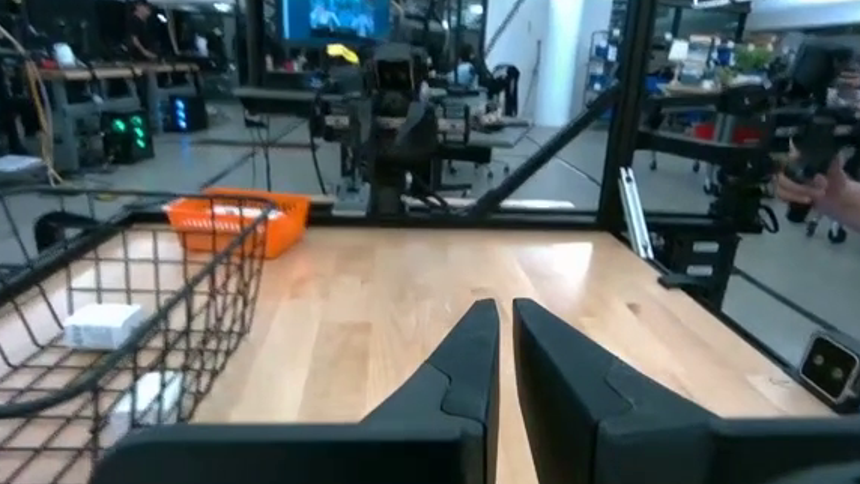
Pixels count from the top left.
> Find the left/right offset of the small white cube near [102, 322] relative to the tips of the gripper.
Left by 29.3 centimetres.
> If the hand keeps moving straight where it points, how far until the fingertips are level with the small white cube near [102, 322]?
Roughly 23.9 centimetres.
> Looking through the wrist camera, do I go up or down to face the small white cube near [102, 322] head-on?
Down.
